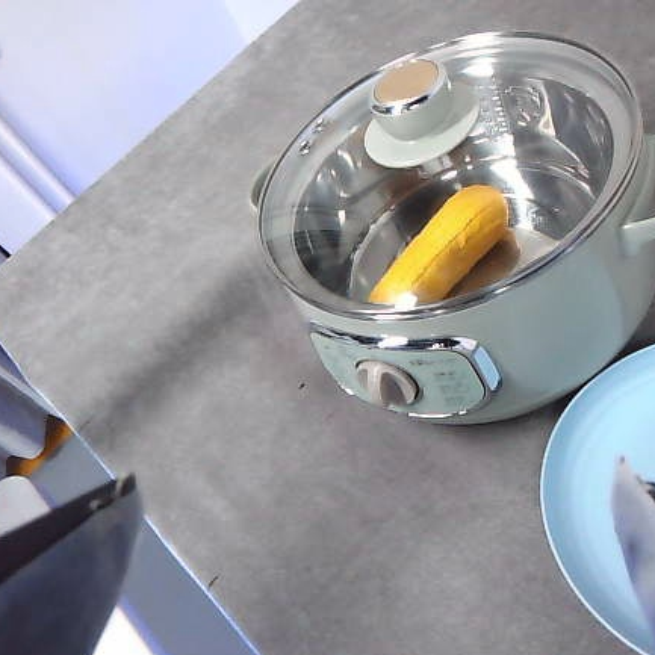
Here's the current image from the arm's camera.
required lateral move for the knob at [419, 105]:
right
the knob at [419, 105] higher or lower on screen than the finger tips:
higher
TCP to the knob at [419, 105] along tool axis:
28.6 cm
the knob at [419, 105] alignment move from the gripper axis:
2.1 cm right / 6.8 cm up
